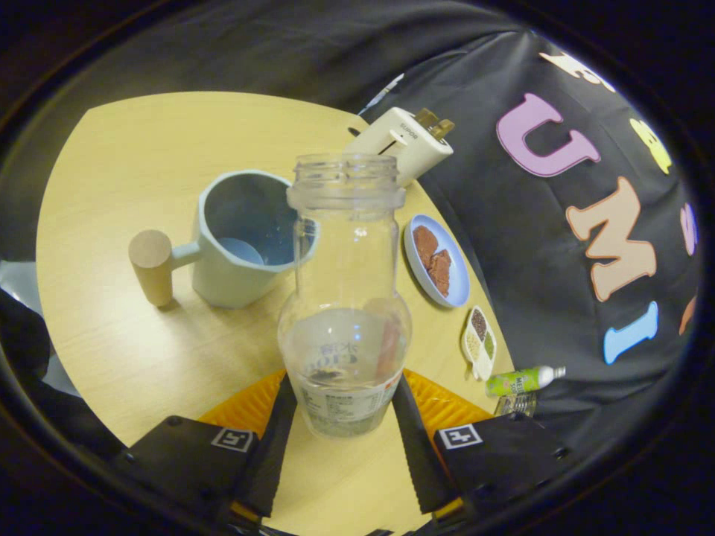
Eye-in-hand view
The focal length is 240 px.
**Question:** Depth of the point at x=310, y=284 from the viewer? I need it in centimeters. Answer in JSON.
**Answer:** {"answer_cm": 9.1}

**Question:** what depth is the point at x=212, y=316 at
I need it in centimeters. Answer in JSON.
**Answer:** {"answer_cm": 18.5}

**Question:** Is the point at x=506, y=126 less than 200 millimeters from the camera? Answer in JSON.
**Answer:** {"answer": false}

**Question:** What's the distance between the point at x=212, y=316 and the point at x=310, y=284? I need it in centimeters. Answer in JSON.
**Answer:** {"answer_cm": 15.0}

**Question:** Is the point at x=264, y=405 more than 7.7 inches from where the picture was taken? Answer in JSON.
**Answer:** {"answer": false}

